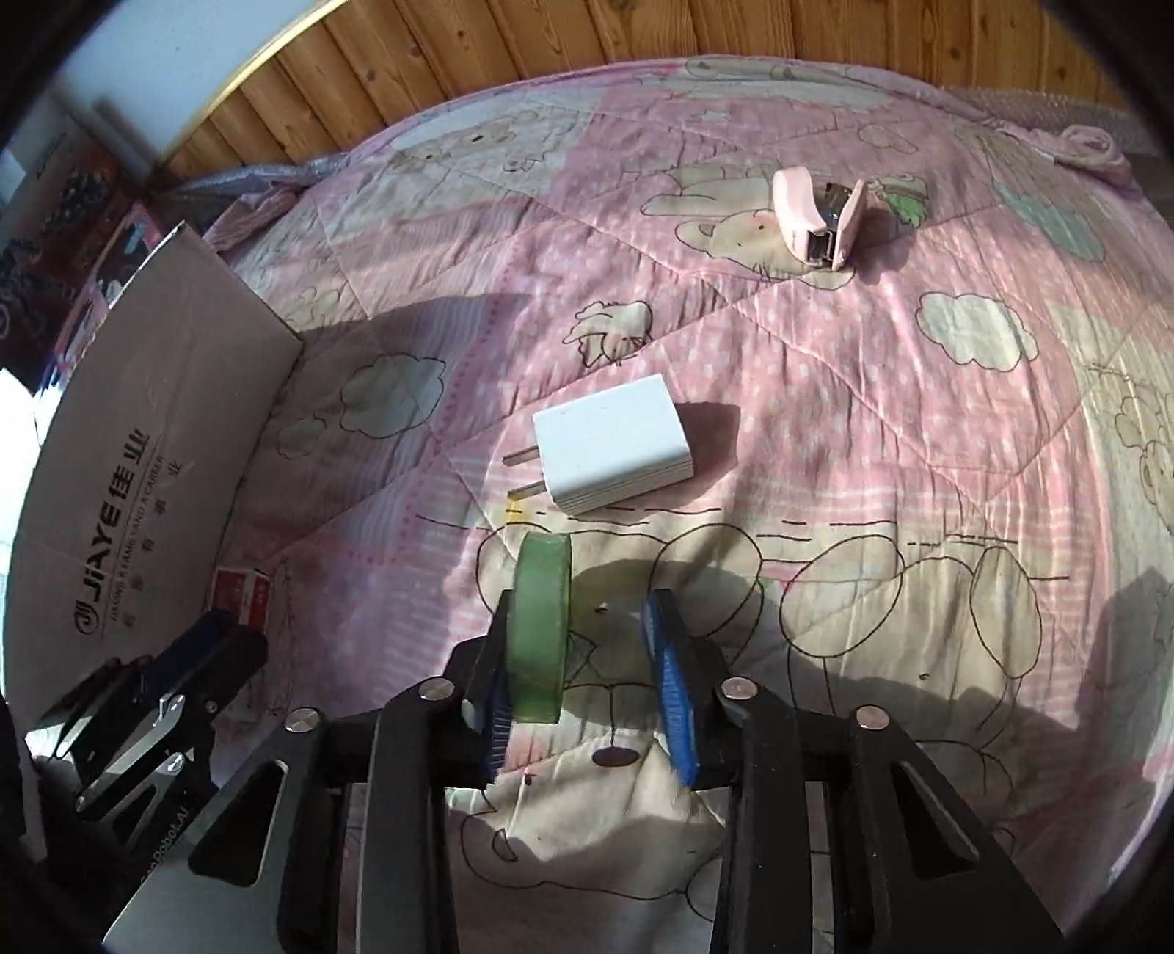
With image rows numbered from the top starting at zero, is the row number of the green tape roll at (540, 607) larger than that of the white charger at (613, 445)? yes
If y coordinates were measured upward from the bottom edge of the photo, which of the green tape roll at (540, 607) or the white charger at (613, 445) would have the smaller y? the green tape roll
